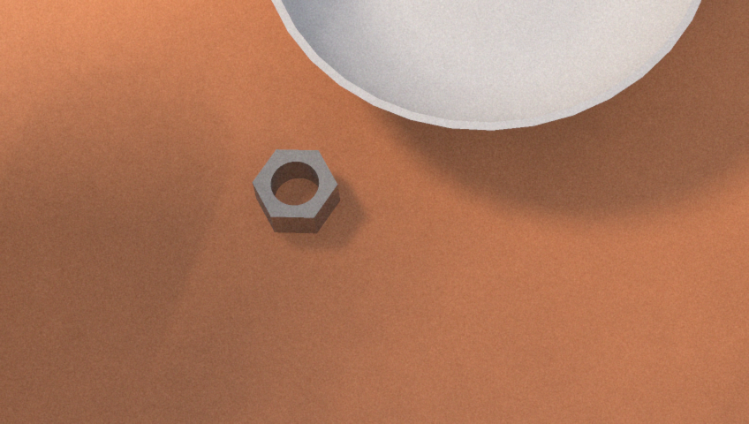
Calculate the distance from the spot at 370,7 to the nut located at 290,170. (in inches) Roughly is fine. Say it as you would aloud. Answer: three inches
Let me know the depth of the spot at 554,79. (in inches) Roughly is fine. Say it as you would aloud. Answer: thirty-two inches
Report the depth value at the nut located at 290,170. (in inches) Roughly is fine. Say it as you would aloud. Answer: thirty-one inches
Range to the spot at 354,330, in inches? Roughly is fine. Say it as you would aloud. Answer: thirty-one inches
